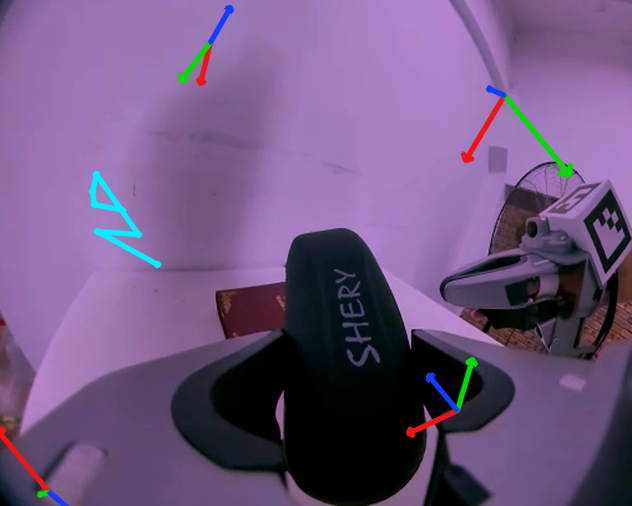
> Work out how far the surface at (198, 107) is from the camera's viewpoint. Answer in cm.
28 centimeters
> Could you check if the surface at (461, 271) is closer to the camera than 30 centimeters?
yes
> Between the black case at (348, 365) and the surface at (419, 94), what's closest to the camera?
the black case at (348, 365)
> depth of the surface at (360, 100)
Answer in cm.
40 centimeters
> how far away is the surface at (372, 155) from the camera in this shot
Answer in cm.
49 centimeters
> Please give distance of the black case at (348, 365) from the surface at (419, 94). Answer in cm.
80 centimeters
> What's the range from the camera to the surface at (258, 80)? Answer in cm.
30 centimeters
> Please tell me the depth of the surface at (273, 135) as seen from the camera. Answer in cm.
36 centimeters
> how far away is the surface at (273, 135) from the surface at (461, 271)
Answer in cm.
42 centimeters
